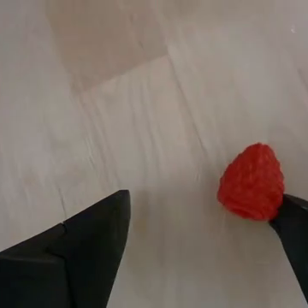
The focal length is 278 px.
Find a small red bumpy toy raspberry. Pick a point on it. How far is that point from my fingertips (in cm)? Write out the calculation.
Where the fingertips would meet: pixel (202, 205), depth ≈ 11.0 cm
Small red bumpy toy raspberry: pixel (251, 181), depth ≈ 9.0 cm
Forward = object depth - fingertip depth = 9.0 - 11.0 = -2.0 cm
Right of the fingertips ≈ 1.4 cm
Down from the fingertips ≈ -1.1 cm
Total distance = √(forward² + right² + down²) = √((-2.0)² + 1.4² + (-1.1)²) = 2.7 cm
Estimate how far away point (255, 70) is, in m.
0.106
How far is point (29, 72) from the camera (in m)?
0.120
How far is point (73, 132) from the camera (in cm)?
11.5
